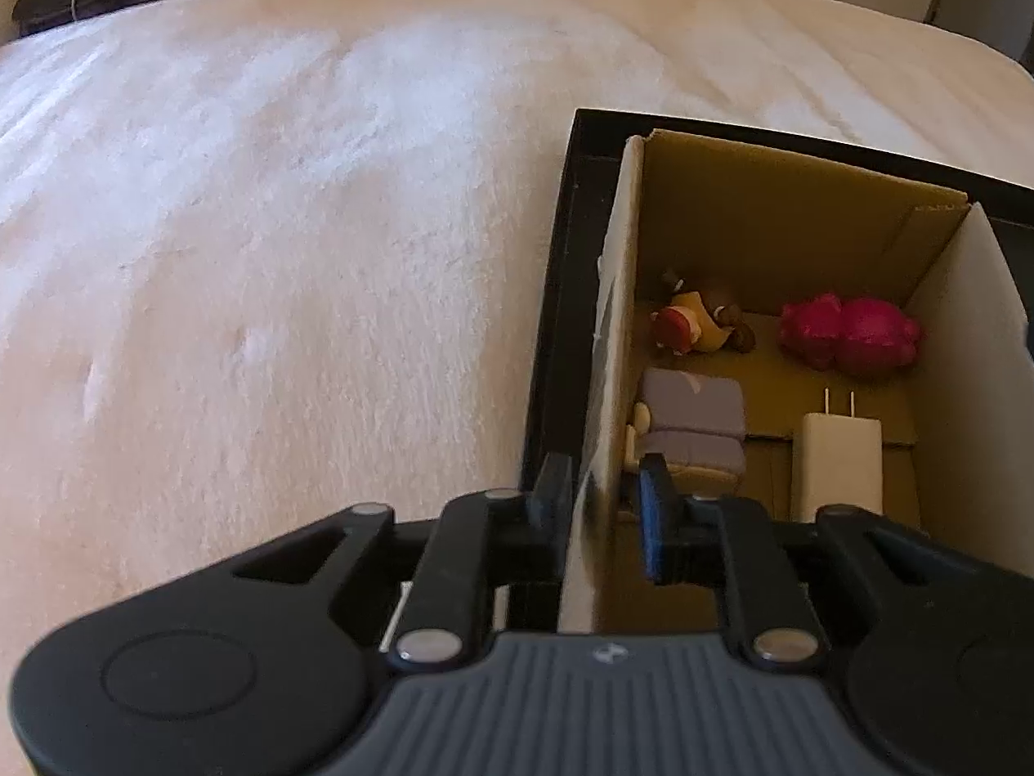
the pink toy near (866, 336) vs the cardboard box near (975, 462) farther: The pink toy.
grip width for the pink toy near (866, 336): 0.033 metres.
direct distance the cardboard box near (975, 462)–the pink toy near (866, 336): 0.075 metres.
